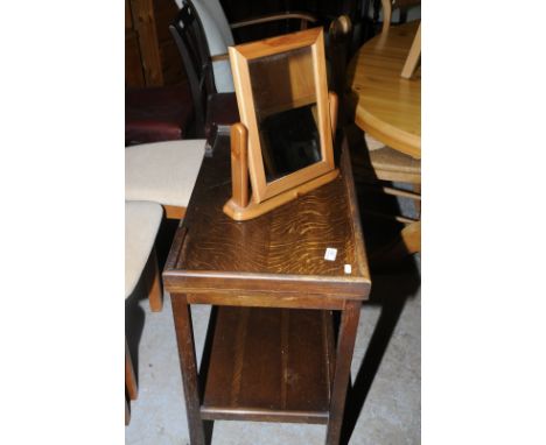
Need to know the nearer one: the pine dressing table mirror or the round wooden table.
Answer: the pine dressing table mirror
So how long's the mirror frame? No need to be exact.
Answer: approx. 0.4 metres
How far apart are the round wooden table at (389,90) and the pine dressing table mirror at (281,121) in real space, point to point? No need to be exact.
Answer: approx. 0.7 metres
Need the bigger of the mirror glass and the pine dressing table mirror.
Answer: the pine dressing table mirror
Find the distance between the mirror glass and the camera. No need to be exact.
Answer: approx. 1.7 metres
